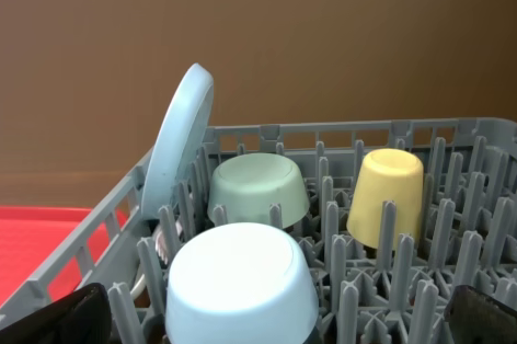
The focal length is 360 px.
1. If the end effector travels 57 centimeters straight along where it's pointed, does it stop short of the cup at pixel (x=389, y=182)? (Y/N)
N
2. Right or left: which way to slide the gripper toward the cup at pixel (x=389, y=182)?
right
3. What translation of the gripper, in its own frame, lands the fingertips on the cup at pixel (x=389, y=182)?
10.0 centimeters to the right, 7.6 centimeters down, 22.6 centimeters forward
